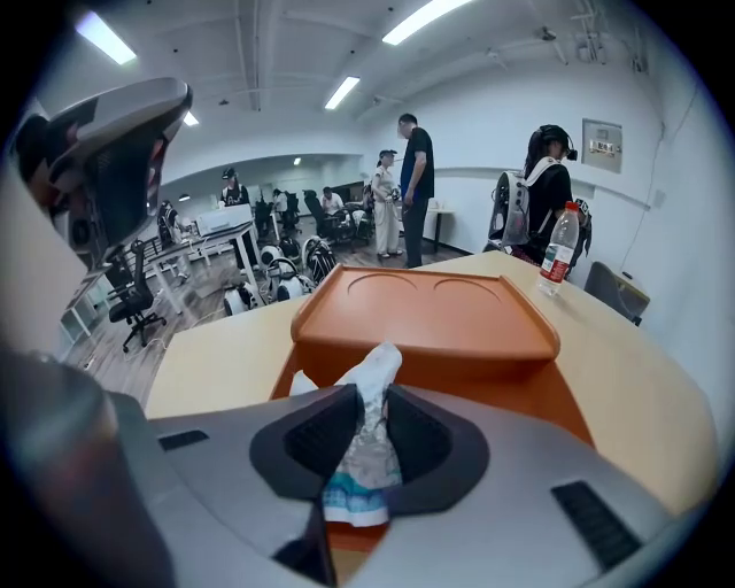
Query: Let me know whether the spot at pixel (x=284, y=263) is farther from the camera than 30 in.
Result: Yes
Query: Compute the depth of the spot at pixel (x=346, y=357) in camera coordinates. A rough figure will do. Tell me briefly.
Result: Estimated at 6 in.
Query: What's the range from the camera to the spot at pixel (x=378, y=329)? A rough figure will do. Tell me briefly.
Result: Estimated at 6 in.
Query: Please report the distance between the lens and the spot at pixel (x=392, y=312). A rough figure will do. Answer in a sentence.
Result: The depth is 7 in.
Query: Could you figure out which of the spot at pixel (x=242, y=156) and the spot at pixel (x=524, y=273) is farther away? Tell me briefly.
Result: The spot at pixel (x=242, y=156), I'd say.
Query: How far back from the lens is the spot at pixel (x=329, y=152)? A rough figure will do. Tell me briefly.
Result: 145 in, roughly.
